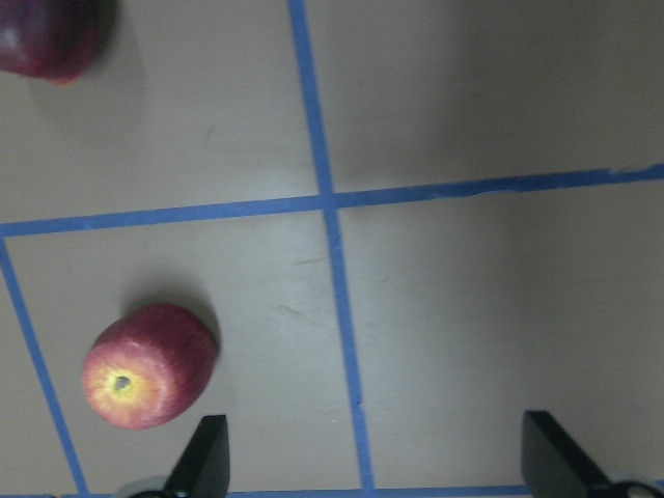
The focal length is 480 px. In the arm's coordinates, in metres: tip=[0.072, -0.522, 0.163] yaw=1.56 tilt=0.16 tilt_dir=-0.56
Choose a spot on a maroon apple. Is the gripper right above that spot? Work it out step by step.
Maroon apple: pixel (52, 37)
Spot straight below the gripper: (376, 272)
Gap right in the image ≈ -0.166 m
Gap up in the image ≈ 0.143 m
Image right, in the arm's axes = (cos(yaw), sin(yaw)) = (cos(1.56), sin(1.56)) = (0.011, 1.000)
Image up, in the arm's axes = (-sin(yaw), cos(yaw)) = (-1.000, 0.011)
Move = gap right × image right + gap up × image up = -0.166 × (0.011, 1.000) + 0.143 × (-1.000, 0.011) = (-0.145, -0.164) m
Goal = tip + move = (0.072, -0.522) + (-0.145, -0.164) = (-0.073, -0.686) m
Distance to move = √((-0.145)² + (-0.164)²) = 0.219 m
Lined up (within 0.02 m)? 0.219 ≥ 0.02, so no
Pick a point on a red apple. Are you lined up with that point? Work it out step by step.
Red apple: pixel (148, 364)
Spot straight below the gripper: (376, 272)
Gap right in the image ≈ -0.139 m
Gap up in the image ≈ -0.042 m
Image right, in the arm's axes = (cos(yaw), sin(yaw)) = (cos(1.56), sin(1.56)) = (0.011, 1.000)
Image up, in the arm's axes = (-sin(yaw), cos(yaw)) = (-1.000, 0.011)
Move = gap right × image right + gap up × image up = -0.139 × (0.011, 1.000) + (-0.042) × (-1.000, 0.011) = (0.040, -0.139) m
Goal = tip + move = (0.072, -0.522) + (0.040, -0.139) = (0.112, -0.661) m
Distance to move = √(0.040² + (-0.139)²) = 0.145 m
Lined up (within 0.02 m)? 0.145 ≥ 0.02, so no
